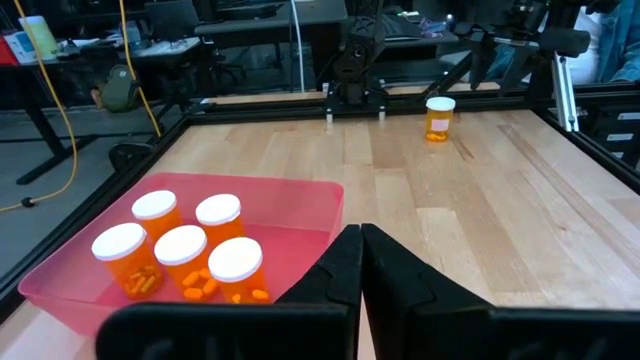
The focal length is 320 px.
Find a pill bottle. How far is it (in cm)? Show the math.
Position in the image: (121, 249)
Opposite edges: (108, 229), (157, 288)
Apparent size = sqrt((157 - 108)^2 + (288 - 229)^2) = 77 px
Physical size ≈ 7.8 cm
Distance = focal length * physical size / apparent size = 320 * 7.8 / 77 = 32.4 cm
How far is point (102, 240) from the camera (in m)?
0.31
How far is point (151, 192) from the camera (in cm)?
39.6
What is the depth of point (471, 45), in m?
0.52
